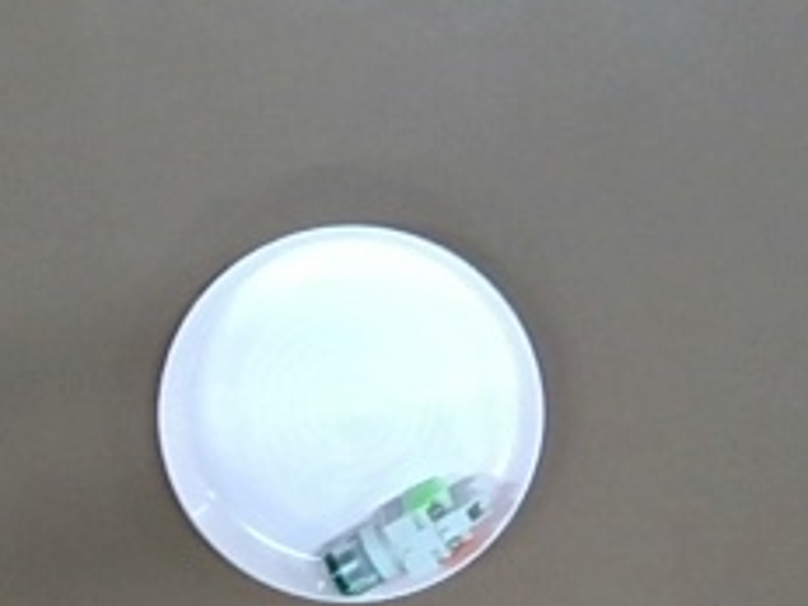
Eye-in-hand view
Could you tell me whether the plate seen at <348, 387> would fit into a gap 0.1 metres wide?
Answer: nope
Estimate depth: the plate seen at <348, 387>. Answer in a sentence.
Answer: In this image, the depth of the plate seen at <348, 387> is roughly 66.0 centimetres.
